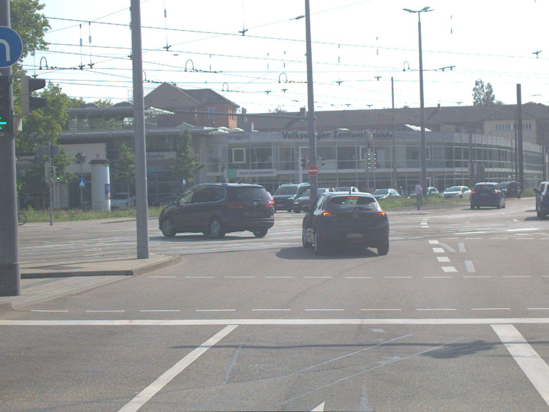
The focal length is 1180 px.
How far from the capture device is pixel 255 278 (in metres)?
20.5

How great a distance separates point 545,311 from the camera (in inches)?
589

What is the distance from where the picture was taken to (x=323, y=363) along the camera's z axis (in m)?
10.4

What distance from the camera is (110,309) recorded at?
595 inches

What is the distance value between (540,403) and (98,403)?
315 cm

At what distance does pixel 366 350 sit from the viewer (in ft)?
36.5

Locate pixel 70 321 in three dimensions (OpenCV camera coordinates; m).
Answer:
(-2.37, 1.34, 13.67)

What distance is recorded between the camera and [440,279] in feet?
67.2

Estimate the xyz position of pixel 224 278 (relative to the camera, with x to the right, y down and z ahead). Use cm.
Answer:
(-86, 126, 2050)

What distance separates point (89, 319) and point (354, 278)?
7.63m

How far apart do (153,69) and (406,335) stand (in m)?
13.1

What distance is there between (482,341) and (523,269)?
1138 cm

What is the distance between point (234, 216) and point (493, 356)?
2601 centimetres

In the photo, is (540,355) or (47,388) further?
(540,355)

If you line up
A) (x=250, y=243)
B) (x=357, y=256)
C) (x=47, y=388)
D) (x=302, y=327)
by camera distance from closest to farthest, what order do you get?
(x=47, y=388) < (x=302, y=327) < (x=357, y=256) < (x=250, y=243)

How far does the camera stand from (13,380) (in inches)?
367

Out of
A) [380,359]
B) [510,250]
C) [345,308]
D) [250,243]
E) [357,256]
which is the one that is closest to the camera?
[380,359]

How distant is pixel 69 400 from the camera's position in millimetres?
8488

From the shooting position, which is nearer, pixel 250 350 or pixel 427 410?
pixel 427 410

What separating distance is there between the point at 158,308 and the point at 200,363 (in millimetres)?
5015

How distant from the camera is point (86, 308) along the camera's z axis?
15.2m

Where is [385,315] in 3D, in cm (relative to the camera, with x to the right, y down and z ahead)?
(135, 132, 1431)

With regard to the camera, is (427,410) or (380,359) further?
(380,359)
